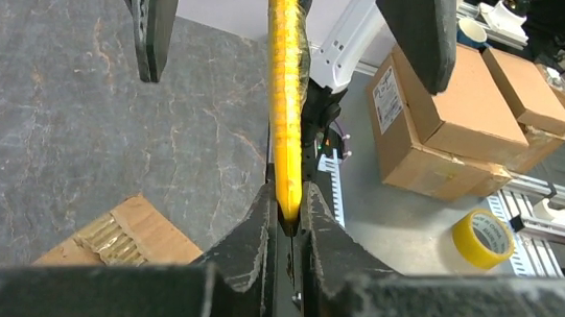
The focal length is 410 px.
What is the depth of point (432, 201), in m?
0.762
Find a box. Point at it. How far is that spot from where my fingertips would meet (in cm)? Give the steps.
Where the fingertips would meet: at (290, 190), depth ≈ 14.9 cm
Box: at (530, 96), depth ≈ 79.6 cm
Forward = object depth - fingertip depth = 79.6 - 14.9 = 64.7 cm
Right of the fingertips ≈ 46.1 cm
Down from the fingertips ≈ -10.2 cm
Distance = sqrt(forward^2 + right^2 + down^2) = sqrt(64.7^2 + 46.1^2 + (-10.2)^2) = 80.1 cm
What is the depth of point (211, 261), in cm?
8.1
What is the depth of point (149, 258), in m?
0.287
